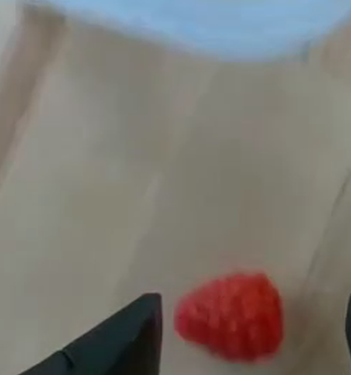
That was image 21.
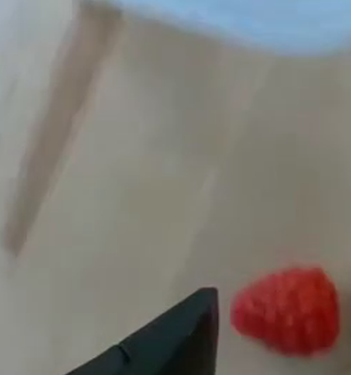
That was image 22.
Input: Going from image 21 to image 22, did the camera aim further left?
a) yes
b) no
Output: a)
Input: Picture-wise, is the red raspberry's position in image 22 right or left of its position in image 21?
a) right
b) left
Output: a)
